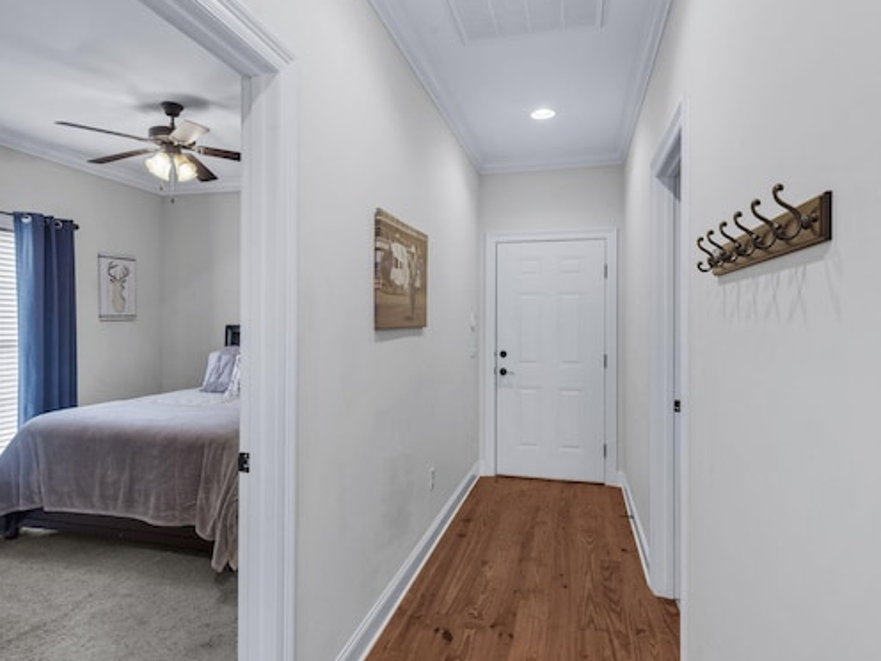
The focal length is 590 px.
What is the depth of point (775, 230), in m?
1.047
